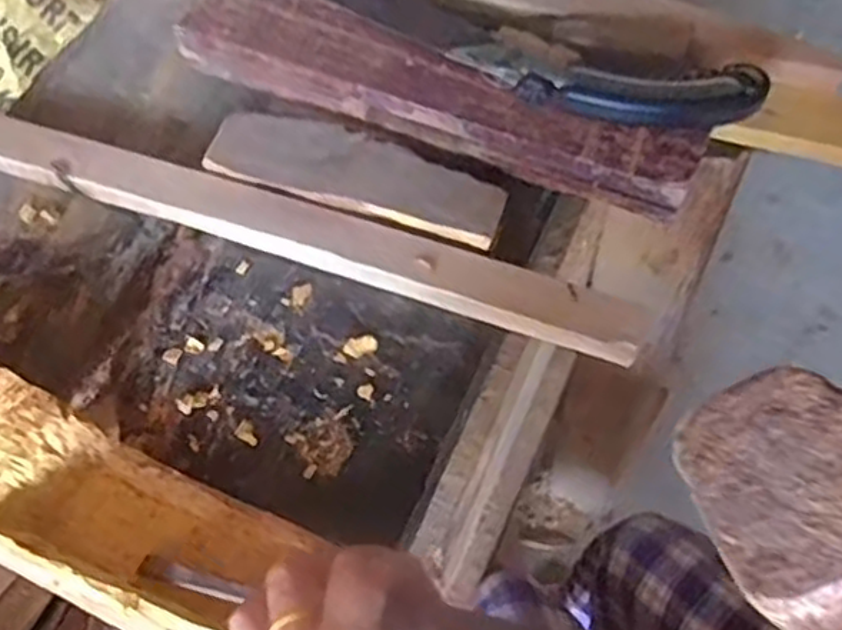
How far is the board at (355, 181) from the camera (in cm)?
56.9
